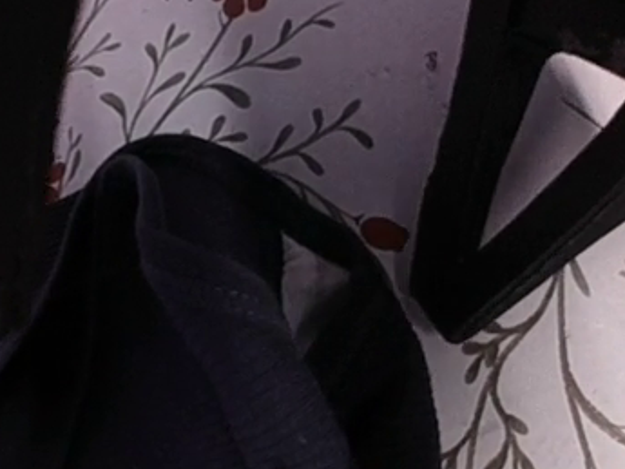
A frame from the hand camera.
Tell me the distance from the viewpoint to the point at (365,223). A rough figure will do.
That's 135 millimetres.
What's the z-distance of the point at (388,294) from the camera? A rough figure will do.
It's 121 millimetres away.
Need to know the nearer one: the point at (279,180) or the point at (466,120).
The point at (466,120) is in front.
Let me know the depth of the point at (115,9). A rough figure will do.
Its depth is about 165 millimetres.
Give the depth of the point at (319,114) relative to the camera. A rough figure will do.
Estimated at 143 millimetres.
